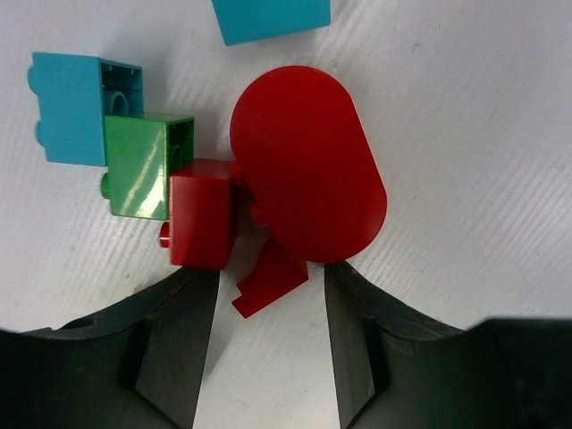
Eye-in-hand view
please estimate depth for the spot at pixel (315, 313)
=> Its depth is about 6.2 in.
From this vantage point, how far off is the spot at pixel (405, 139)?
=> Somewhere near 5.2 in.
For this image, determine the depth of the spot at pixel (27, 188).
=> The spot at pixel (27, 188) sits about 5.5 in away.
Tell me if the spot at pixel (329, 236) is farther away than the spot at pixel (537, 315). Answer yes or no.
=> no
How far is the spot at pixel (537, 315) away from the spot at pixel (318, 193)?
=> My estimate is 5.0 in.
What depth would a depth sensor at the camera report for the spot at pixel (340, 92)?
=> Roughly 3.8 in from the viewpoint.
